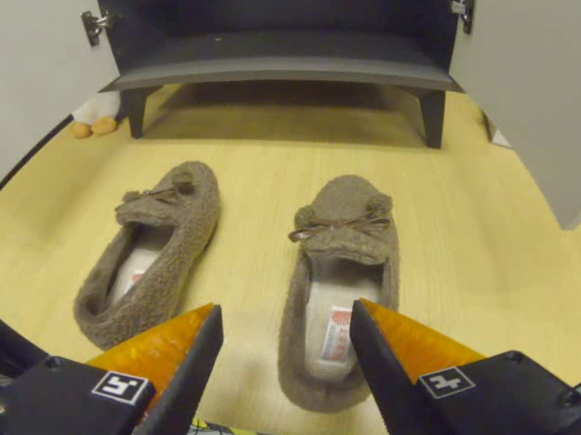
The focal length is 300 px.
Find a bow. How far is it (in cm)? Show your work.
Location: (368, 223)
Opposite edges: (296, 229), (389, 222)
Apparent size = sqrt((389 - 296)^2 + (229 - 222)^2) = 93 px
Physical size ≈ 7.0 cm
Depth = focal length * physical size / apparent size = 300 * 7.0 / 93 = 22.6 cm
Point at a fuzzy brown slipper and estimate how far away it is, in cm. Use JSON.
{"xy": [363, 281], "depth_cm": 21.2}
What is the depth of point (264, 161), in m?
0.379
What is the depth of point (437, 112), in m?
0.345
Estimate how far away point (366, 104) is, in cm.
47.7
